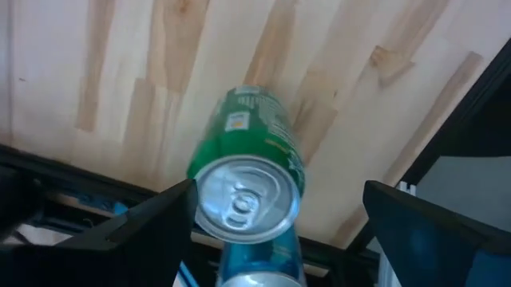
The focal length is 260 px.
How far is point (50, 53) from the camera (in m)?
0.211
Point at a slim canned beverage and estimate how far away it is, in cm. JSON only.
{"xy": [245, 168], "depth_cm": 11.5}
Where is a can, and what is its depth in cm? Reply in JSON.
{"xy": [261, 264], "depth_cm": 13.8}
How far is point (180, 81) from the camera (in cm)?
22.2
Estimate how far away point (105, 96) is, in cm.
22.8
